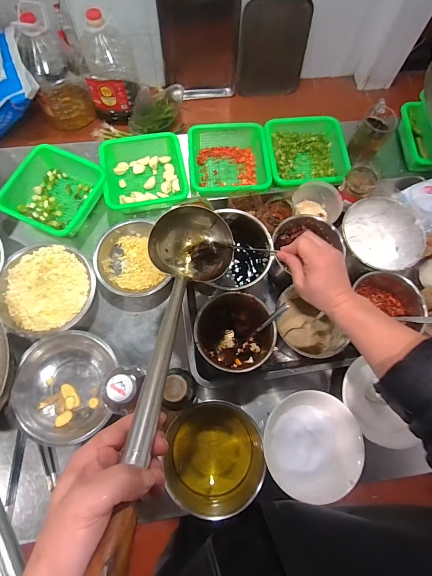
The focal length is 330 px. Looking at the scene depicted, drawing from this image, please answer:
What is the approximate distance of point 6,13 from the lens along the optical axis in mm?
1688

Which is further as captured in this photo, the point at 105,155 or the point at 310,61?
the point at 310,61

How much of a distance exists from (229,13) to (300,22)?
0.41 meters

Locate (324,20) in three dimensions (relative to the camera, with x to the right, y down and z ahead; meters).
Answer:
(0.605, -1.487, 1.818)

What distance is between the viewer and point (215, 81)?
1974 millimetres

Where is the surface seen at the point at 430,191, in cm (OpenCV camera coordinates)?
(46.4, -20.9, 70.9)

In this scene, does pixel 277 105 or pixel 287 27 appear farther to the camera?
pixel 277 105

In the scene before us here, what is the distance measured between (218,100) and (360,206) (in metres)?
1.78

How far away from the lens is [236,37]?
69.97 inches

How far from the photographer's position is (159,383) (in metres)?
0.33

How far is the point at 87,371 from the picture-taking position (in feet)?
2.04

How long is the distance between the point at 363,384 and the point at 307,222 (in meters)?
0.32

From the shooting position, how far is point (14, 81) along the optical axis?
1572 mm

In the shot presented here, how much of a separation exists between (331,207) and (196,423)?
524mm

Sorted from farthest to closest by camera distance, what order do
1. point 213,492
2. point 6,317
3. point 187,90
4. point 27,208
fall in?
point 187,90
point 27,208
point 6,317
point 213,492

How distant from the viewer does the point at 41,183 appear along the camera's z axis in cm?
74.4

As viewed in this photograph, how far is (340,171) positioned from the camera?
2.526ft

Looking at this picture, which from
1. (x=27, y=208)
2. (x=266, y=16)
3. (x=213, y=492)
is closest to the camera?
(x=213, y=492)

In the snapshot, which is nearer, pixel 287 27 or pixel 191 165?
pixel 191 165

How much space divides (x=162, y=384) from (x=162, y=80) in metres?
2.09

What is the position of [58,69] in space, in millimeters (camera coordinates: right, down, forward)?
(-863, -1200, 1798)

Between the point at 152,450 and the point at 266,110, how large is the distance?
2.38 meters

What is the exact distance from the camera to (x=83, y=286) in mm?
657
